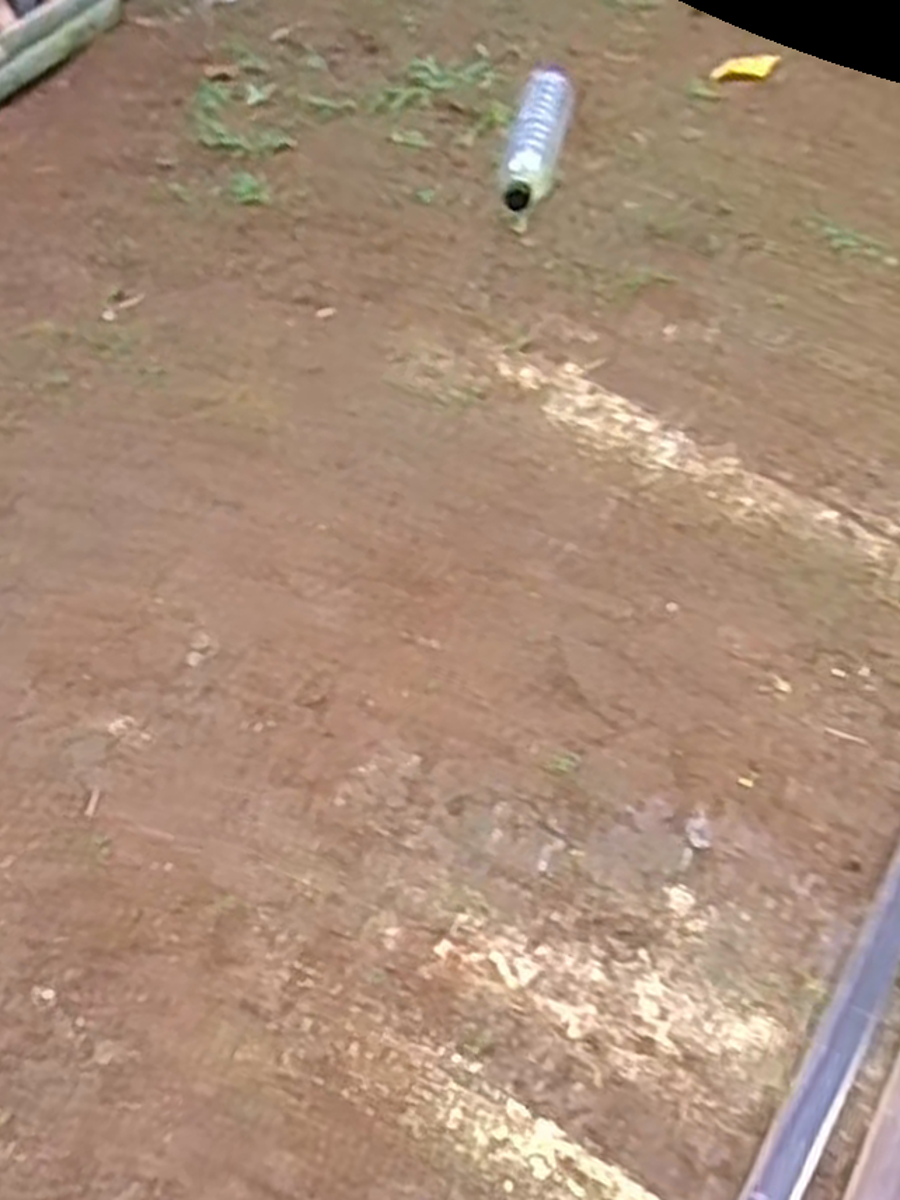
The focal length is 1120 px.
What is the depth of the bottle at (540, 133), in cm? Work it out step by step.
Edge pixels: (556, 70), (514, 214)
Real size ~ 17.4 cm
Apparent size = sqrt((556 - 514)**2 + (214 - 70)**2) = 150 px
Distance = focal length * real size / apparent size = 1120 * 17.4 / 150 = 129.9 cm
